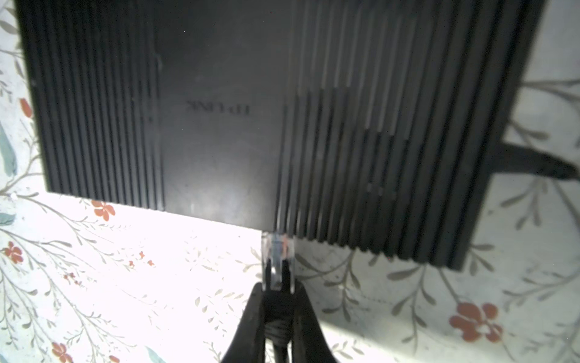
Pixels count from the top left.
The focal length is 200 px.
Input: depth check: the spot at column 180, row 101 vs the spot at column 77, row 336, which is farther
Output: the spot at column 77, row 336
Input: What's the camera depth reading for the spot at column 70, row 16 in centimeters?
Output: 6 centimeters
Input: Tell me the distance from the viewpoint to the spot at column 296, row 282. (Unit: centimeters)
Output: 9 centimeters
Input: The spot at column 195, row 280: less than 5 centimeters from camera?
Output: no
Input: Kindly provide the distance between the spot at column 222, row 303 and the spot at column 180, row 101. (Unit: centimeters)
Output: 9 centimeters
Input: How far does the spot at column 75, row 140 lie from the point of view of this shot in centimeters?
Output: 7 centimeters
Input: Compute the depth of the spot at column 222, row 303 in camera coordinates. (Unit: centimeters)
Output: 11 centimeters
